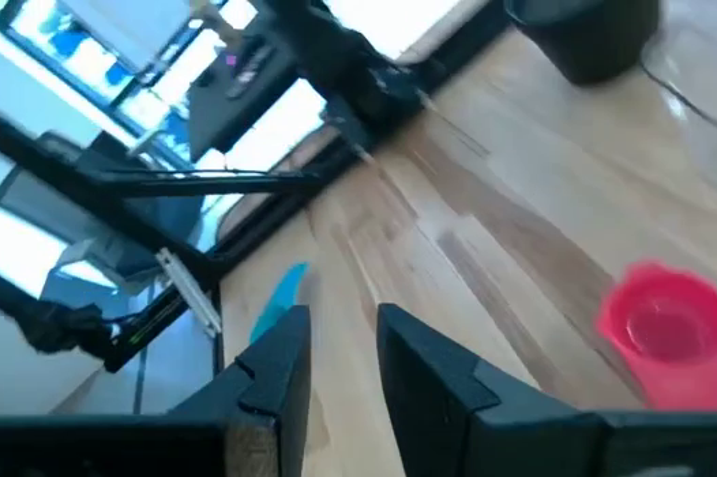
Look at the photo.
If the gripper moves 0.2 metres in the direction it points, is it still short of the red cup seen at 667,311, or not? No
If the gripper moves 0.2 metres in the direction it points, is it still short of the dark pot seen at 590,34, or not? Yes
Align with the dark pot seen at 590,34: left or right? Right
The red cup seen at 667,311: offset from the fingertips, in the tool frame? Right: 216 millimetres, down: 80 millimetres, forward: 148 millimetres
